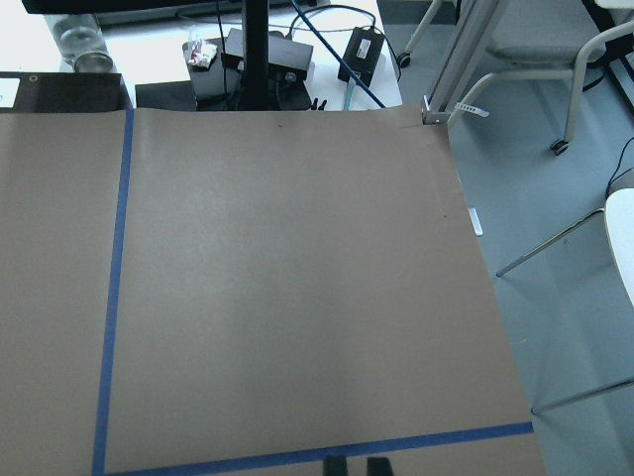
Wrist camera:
* **the surface at (572,304)-the surface at (369,115) closer to camera:** surface at (369,115)
* **closest between the surface at (585,312) and the surface at (176,388):** surface at (176,388)
* **sensor-to-surface at (176,328) distance (centimetres):** 45
* **point-to-point distance the surface at (169,408)–the surface at (176,388) (centimetres):** 2
* **the surface at (36,311) depth from viewpoint (centimetres):** 44
* **sensor-to-surface at (169,408) distance (centimetres):** 42
